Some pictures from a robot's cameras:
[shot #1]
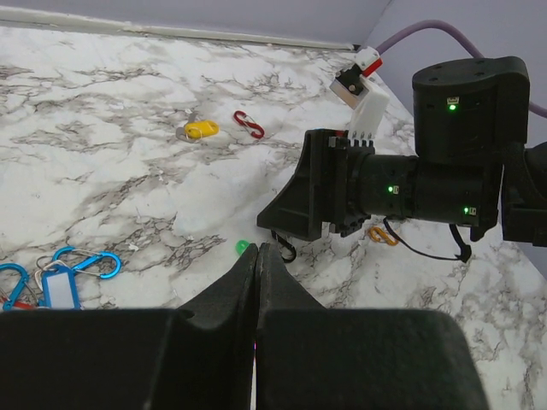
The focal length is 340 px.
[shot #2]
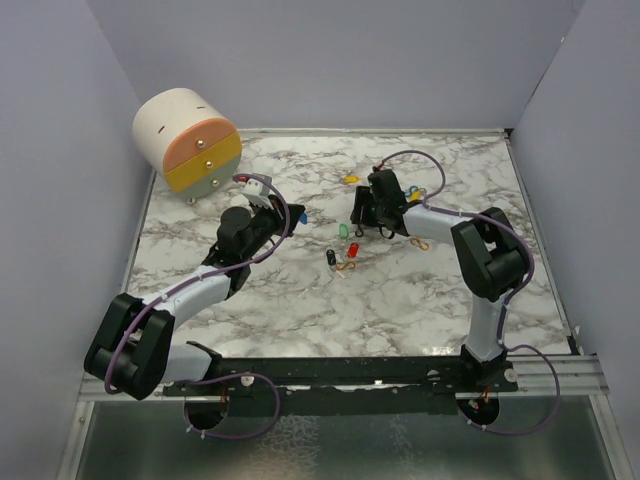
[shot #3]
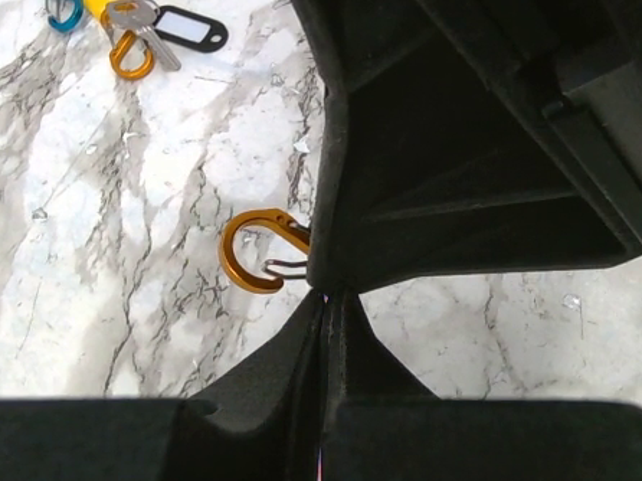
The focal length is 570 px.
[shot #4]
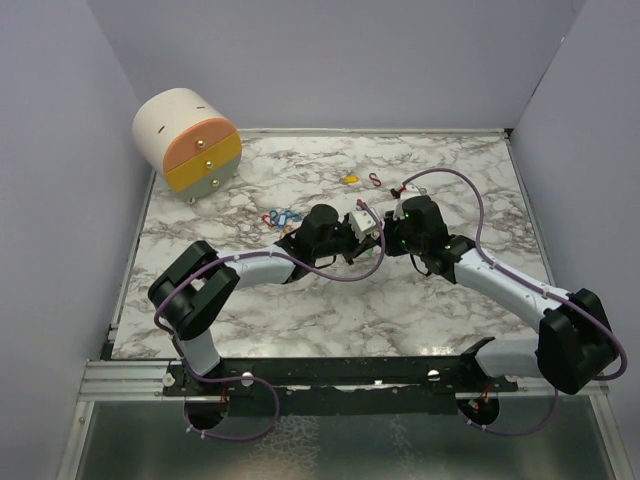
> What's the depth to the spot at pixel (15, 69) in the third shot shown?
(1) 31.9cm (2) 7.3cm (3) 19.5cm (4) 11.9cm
(1) 31.9cm
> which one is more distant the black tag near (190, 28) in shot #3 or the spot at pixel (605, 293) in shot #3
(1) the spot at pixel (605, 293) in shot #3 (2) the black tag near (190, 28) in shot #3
(2) the black tag near (190, 28) in shot #3
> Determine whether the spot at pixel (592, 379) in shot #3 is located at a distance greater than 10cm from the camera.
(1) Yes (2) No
(1) Yes
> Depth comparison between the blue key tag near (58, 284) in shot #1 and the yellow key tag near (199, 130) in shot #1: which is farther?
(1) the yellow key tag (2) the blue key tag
(1) the yellow key tag
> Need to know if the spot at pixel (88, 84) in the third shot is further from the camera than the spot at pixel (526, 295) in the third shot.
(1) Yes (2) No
(1) Yes
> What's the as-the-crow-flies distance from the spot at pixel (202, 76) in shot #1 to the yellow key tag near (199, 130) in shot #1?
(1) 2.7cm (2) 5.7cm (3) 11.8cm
(3) 11.8cm
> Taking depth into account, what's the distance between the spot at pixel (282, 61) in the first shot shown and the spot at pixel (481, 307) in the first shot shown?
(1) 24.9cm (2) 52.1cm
(2) 52.1cm
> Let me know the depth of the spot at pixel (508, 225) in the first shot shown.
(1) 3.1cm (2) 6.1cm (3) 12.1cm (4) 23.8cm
(4) 23.8cm
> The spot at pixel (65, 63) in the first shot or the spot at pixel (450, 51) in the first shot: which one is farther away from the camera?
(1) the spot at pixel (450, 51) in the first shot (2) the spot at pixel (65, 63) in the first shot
(1) the spot at pixel (450, 51) in the first shot
